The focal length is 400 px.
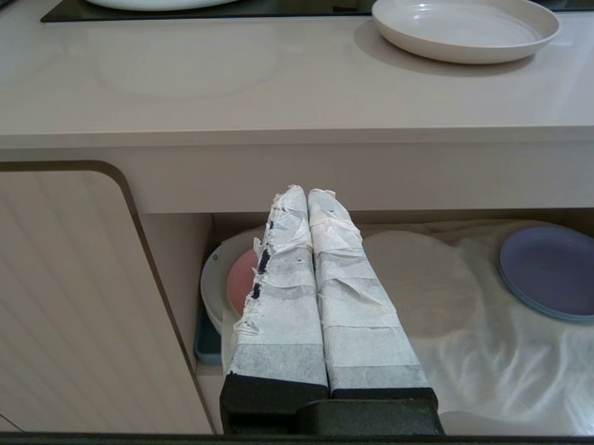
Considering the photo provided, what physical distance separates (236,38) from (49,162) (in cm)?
25.9

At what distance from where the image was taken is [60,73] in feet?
1.35

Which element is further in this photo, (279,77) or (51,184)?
(279,77)

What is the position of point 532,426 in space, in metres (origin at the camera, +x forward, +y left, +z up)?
(0.753, -0.430, -0.375)

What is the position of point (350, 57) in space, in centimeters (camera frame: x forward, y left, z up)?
(44.9, -5.8, 18.2)

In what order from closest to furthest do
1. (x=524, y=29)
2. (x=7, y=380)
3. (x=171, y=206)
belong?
(x=171, y=206), (x=524, y=29), (x=7, y=380)

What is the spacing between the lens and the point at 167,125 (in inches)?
13.52

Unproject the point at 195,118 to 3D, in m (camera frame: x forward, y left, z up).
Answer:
(0.352, 0.090, 0.092)

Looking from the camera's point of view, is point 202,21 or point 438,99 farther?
point 202,21

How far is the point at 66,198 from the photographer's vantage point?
36.6cm

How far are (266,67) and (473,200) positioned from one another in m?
0.26

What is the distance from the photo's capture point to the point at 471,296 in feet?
2.44

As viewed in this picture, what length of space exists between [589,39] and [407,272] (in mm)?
439

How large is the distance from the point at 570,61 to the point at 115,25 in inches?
21.16

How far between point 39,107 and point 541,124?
453 millimetres

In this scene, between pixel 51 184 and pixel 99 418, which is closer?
pixel 51 184

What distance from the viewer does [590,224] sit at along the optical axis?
2.790ft

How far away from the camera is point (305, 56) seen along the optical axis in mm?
446

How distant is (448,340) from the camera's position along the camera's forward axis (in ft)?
2.26

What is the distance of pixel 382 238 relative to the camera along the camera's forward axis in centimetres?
82.6

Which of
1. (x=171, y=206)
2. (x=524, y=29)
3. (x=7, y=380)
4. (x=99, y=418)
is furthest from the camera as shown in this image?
(x=99, y=418)

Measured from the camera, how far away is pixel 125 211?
37.9cm

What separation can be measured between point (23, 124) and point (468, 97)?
407 millimetres
